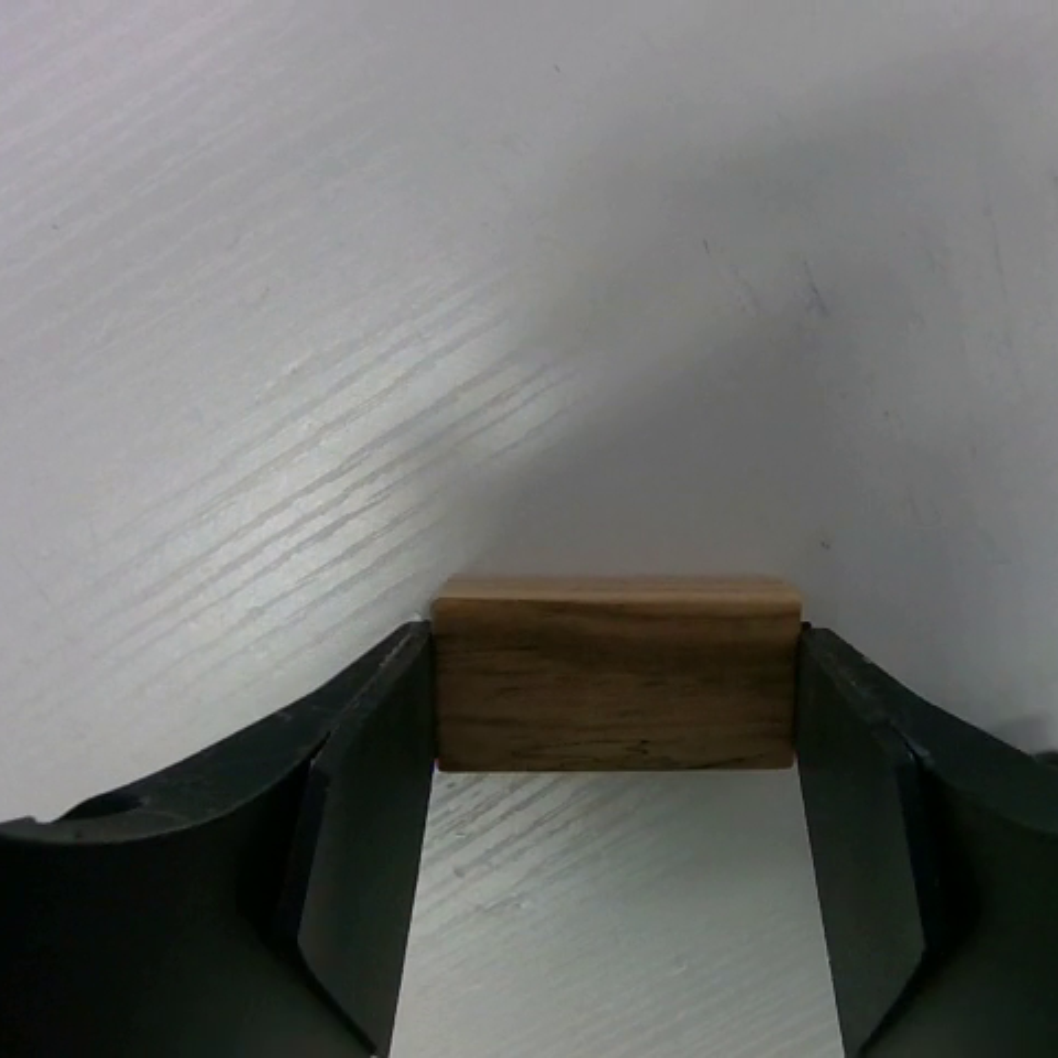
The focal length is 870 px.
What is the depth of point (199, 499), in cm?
14.5
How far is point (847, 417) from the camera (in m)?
0.15
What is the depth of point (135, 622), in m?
0.15
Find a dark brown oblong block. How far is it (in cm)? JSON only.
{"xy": [563, 673], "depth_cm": 13.9}
